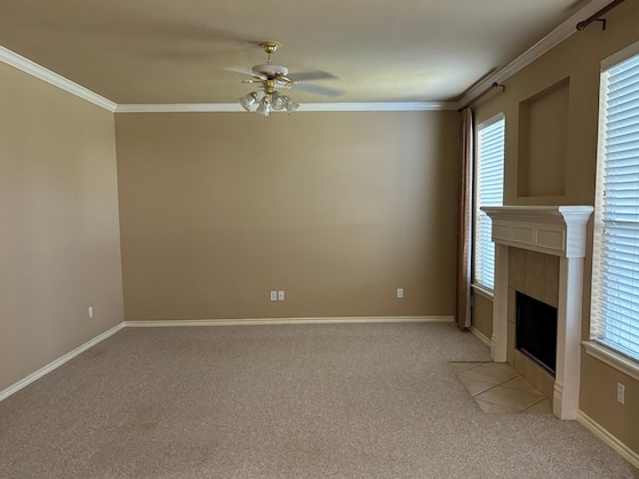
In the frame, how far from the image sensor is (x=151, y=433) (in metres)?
2.96

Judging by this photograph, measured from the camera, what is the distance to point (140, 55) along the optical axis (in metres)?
3.72

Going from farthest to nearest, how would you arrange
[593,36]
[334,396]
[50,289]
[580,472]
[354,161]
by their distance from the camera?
[354,161], [50,289], [334,396], [593,36], [580,472]

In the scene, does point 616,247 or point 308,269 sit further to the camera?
point 308,269

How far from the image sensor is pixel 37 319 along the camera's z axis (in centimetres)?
403

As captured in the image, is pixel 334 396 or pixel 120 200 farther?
pixel 120 200

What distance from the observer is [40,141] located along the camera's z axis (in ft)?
13.6

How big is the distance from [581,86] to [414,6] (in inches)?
48.5

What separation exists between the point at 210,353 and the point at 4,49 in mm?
3113

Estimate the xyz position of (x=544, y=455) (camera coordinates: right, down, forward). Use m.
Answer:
(1.32, 1.27, 2.55)

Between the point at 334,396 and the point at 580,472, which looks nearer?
the point at 580,472

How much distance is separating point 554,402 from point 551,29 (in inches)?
104

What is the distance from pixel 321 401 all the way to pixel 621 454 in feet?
6.37

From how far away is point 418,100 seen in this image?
17.5 ft

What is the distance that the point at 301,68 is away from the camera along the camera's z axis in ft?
13.3

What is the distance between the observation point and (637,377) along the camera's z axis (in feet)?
7.83

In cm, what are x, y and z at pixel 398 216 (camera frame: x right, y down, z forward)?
(100, -29, 563)

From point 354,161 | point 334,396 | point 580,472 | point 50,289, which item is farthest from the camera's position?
point 354,161

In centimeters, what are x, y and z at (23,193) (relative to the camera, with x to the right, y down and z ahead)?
(-248, -38, 388)

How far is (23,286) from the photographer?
3847 millimetres

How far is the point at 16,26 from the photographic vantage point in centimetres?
315

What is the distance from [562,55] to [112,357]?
15.6ft

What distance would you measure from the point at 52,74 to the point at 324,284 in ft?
11.7
